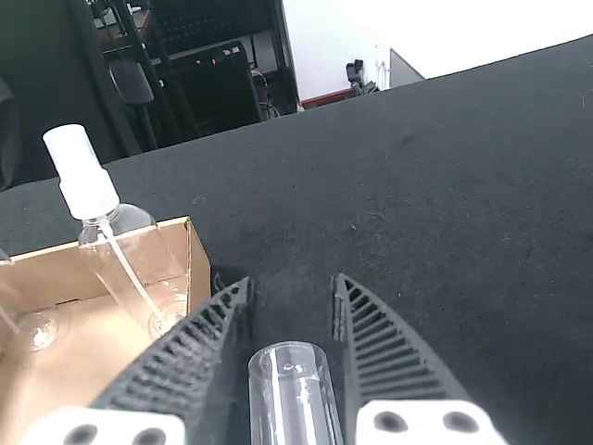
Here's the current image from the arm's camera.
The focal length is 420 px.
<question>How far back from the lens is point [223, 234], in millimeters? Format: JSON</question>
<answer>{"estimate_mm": 319}</answer>
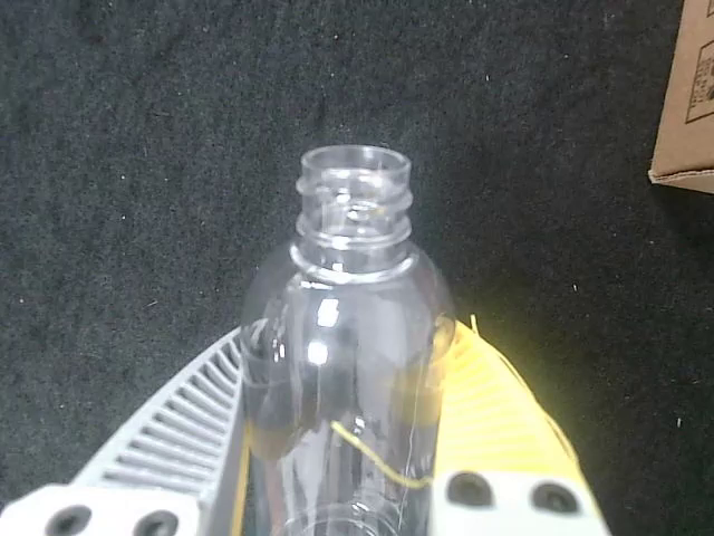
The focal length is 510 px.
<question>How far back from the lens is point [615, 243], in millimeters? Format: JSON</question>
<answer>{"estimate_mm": 169}</answer>
